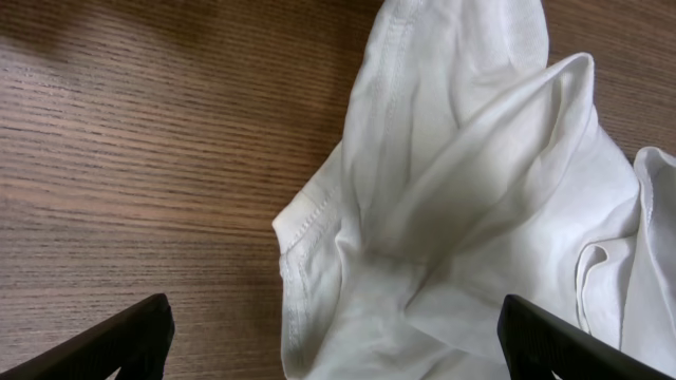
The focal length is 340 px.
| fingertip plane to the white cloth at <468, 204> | 6.7 cm |
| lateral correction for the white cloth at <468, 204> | right by 6.0 cm |
